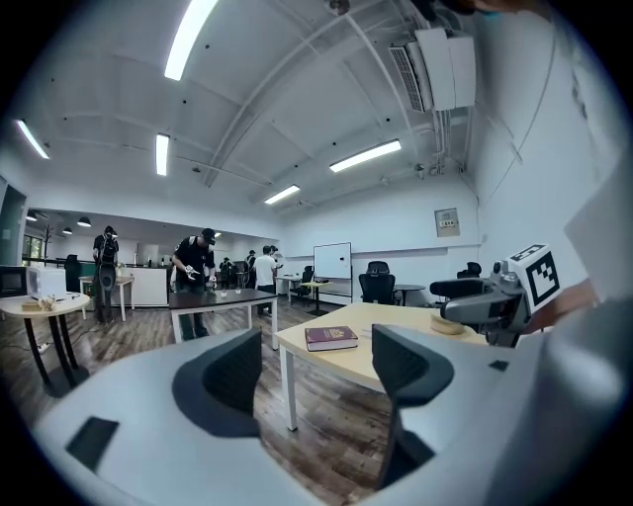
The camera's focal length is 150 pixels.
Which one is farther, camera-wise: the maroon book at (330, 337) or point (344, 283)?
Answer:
point (344, 283)
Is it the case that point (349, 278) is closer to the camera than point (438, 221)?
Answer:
No
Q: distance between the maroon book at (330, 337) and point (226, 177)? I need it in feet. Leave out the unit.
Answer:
14.5
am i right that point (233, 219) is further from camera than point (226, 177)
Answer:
Yes
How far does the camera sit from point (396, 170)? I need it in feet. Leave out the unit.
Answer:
8.6
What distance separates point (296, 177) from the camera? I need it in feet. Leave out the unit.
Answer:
11.1
